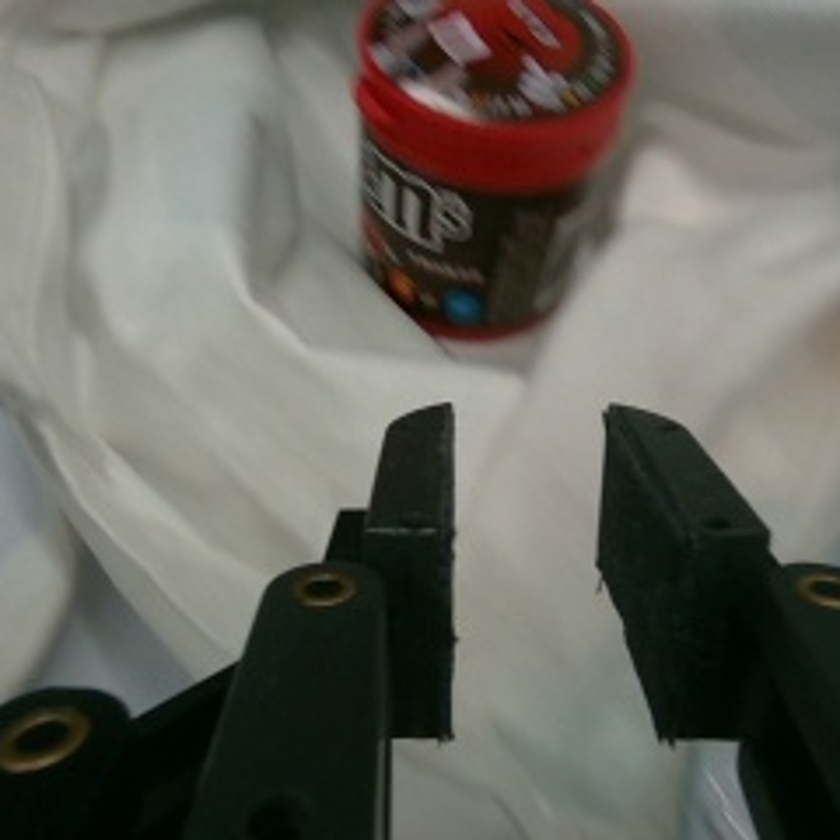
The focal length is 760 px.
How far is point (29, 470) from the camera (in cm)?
18.8
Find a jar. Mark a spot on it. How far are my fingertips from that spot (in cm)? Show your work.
Where the fingertips would meet: at (524, 463), depth ≈ 11.2 cm
Jar: at (495, 159), depth ≈ 16.2 cm
Ahead = object depth - fingertip depth = 16.2 - 11.2 = 5.0 cm
Right of the fingertips ≈ -0.2 cm
Down from the fingertips ≈ -6.2 cm
Straight-line distance = √(ahead² + right² + down²) = √(5.0² + (-0.2)² + (-6.2)²) = 8.0 cm
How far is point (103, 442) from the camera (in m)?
0.178
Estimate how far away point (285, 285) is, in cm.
20.8
